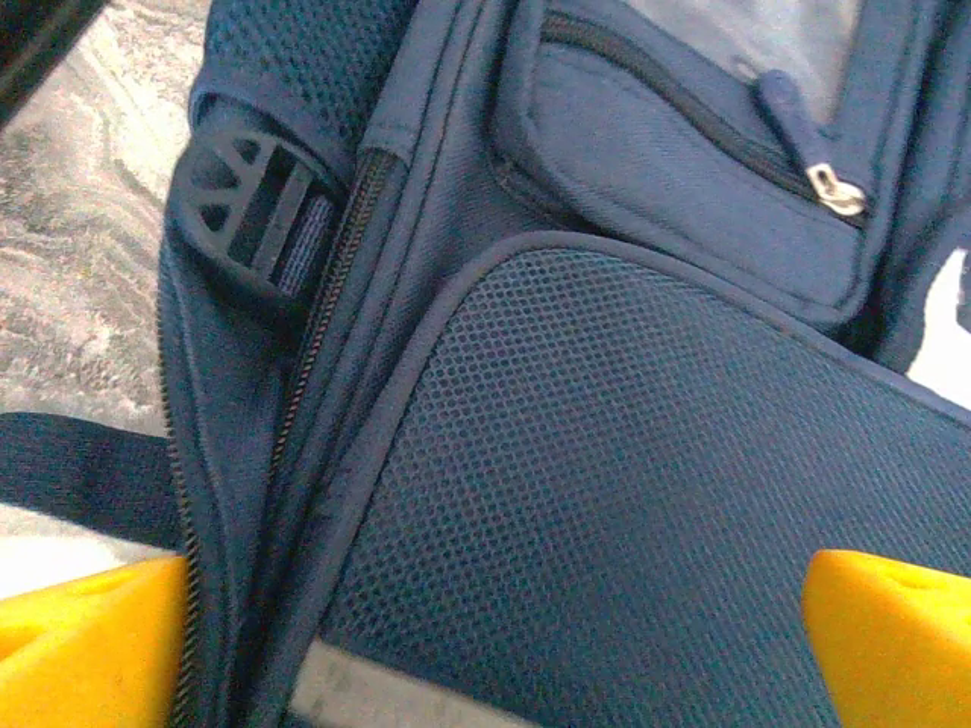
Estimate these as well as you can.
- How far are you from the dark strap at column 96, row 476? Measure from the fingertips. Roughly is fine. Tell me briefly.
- Straight-line range from the fingertips to the dark strap at column 96, row 476: 96 mm.
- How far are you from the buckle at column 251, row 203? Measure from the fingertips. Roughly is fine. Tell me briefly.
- Straight-line range from the fingertips to the buckle at column 251, row 203: 81 mm.
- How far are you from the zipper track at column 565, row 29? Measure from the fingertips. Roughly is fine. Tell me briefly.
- Straight-line range from the fingertips to the zipper track at column 565, row 29: 127 mm.
